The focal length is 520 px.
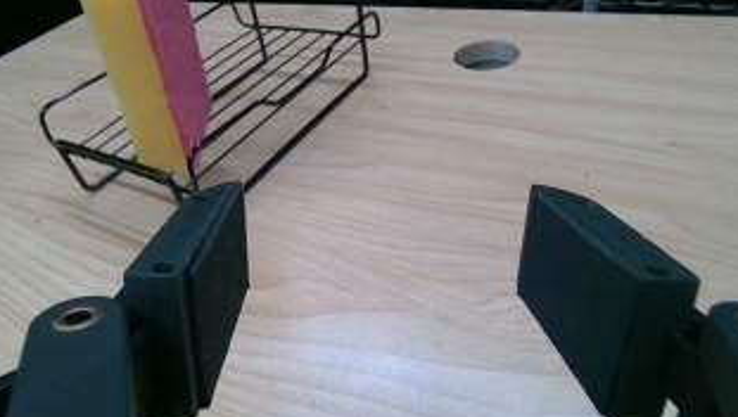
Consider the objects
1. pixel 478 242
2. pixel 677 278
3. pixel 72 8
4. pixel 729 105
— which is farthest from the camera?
pixel 72 8

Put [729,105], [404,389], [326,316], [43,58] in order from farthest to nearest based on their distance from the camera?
1. [43,58]
2. [729,105]
3. [326,316]
4. [404,389]

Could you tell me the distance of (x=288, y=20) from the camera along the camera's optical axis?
1.702ft

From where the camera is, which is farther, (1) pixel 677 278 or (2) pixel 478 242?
(2) pixel 478 242

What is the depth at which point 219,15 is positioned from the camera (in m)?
0.567

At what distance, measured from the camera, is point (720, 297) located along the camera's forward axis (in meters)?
0.218

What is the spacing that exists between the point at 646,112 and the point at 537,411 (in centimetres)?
21.2

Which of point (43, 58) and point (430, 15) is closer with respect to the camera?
point (430, 15)

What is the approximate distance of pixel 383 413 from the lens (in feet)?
0.655

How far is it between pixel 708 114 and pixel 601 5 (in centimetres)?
183.0

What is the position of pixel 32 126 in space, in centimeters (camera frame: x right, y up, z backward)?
(-29.2, 7.1, -43.0)

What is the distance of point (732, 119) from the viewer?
30.2 centimetres

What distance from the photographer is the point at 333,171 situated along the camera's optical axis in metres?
0.318

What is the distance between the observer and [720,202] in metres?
0.256

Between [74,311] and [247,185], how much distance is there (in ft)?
0.839

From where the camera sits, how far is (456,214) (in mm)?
274

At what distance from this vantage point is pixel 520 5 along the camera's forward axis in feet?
6.463

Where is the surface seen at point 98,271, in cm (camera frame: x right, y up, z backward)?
(-15.2, -3.5, -28.2)

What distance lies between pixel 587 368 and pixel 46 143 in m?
0.445

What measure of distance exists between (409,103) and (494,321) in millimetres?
190

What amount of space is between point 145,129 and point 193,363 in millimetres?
214

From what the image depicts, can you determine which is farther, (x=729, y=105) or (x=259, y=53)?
(x=259, y=53)

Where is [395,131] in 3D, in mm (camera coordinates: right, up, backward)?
(17, 51, -341)
